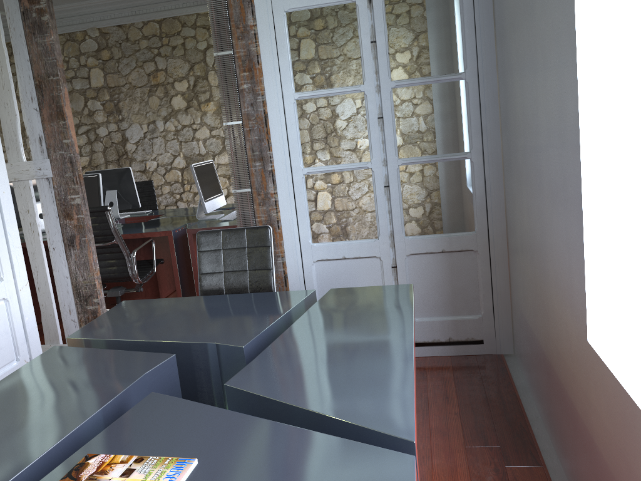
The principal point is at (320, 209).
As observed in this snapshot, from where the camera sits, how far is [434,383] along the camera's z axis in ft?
9.69

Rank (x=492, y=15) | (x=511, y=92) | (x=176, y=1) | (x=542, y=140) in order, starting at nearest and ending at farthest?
(x=542, y=140) < (x=511, y=92) < (x=492, y=15) < (x=176, y=1)

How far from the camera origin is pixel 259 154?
10.6ft

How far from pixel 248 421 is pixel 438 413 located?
1453 millimetres

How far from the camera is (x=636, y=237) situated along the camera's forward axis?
162 centimetres

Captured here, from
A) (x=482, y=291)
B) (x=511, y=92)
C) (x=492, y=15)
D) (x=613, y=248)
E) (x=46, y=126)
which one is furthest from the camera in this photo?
(x=46, y=126)

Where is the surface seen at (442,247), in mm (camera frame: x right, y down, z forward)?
(698, 218, 3163)

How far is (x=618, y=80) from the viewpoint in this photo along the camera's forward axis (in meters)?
1.56

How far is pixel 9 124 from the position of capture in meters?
3.57

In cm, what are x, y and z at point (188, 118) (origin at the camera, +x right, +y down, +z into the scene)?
(-151, -104, 635)

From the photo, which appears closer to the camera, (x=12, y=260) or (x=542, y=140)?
(x=542, y=140)

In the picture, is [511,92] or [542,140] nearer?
[542,140]

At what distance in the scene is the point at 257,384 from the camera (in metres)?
1.70

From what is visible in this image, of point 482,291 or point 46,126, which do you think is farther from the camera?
point 46,126

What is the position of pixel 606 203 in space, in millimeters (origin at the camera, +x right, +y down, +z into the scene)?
(834, -18, 1618)

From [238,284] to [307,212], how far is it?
0.60 m

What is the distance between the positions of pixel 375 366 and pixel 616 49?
1160 mm

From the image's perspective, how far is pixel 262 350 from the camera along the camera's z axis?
214cm

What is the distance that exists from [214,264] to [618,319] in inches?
78.9

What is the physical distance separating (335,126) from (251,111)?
49 centimetres

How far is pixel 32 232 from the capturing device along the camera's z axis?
3671 mm

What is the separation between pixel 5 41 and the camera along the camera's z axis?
654 cm

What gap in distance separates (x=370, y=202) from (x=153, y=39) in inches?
165
